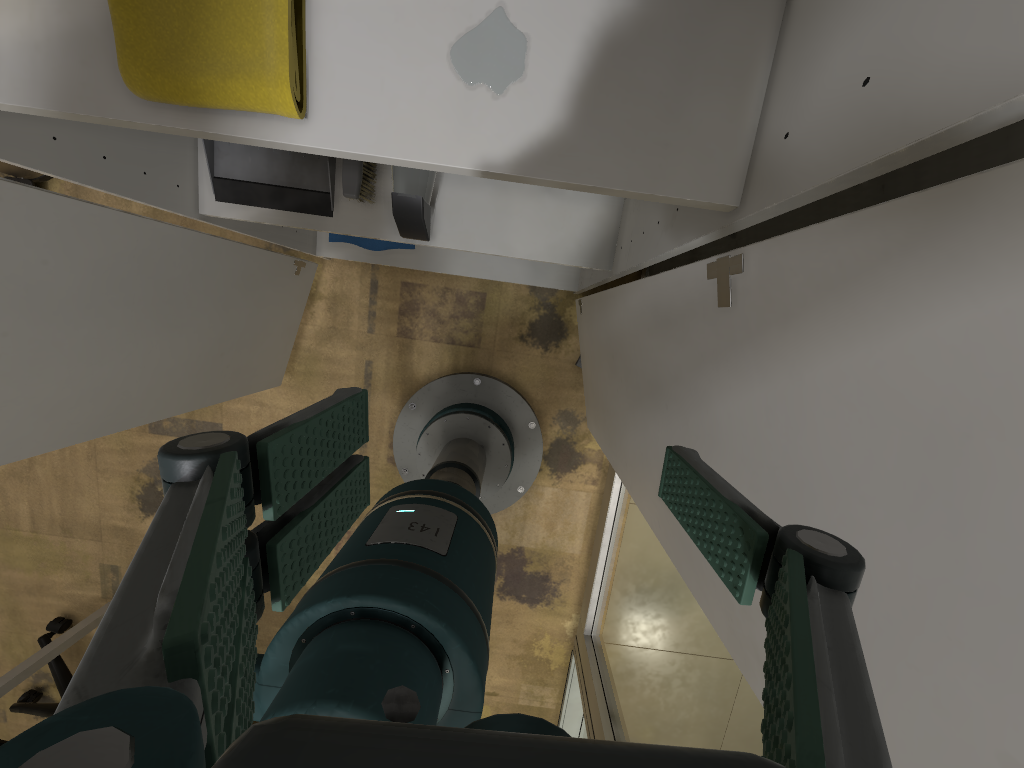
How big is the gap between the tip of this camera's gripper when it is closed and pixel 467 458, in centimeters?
94.2

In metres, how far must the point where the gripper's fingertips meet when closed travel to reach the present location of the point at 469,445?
1.037

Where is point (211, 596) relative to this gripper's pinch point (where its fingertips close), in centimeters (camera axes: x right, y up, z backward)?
(-4.8, 0.5, 11.3)

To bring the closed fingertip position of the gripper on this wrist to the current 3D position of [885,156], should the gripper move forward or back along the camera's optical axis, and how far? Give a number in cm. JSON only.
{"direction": "forward", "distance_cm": 2.3}

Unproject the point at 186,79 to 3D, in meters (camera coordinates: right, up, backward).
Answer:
(-0.261, 0.244, -0.296)

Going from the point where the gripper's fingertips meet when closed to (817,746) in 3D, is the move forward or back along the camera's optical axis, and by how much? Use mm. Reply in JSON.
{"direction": "back", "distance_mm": 115}

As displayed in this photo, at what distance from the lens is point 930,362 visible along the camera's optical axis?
0.178 m

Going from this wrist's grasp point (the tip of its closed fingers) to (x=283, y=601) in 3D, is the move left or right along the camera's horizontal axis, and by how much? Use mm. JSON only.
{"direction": "left", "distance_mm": 77}

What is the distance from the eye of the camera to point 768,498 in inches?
12.53

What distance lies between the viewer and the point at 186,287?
791 millimetres

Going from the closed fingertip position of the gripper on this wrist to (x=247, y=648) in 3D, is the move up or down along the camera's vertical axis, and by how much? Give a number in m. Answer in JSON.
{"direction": "down", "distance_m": 0.025}

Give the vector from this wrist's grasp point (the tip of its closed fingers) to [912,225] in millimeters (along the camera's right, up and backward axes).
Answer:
(193, 115, -7)

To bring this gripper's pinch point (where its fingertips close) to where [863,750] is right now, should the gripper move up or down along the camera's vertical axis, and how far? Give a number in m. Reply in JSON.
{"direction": "down", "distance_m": 0.022}

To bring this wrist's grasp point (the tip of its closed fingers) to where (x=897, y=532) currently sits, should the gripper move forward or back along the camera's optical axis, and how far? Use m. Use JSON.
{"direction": "forward", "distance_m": 0.034}

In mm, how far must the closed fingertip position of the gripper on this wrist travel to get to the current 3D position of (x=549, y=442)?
1258

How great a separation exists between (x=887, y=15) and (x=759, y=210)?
0.113 metres

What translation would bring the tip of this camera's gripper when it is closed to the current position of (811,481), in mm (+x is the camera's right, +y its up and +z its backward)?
(214, -32, -94)

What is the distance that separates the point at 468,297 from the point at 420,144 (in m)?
1.006

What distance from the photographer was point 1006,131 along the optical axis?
0.333 m

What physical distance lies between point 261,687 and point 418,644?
22.2 centimetres
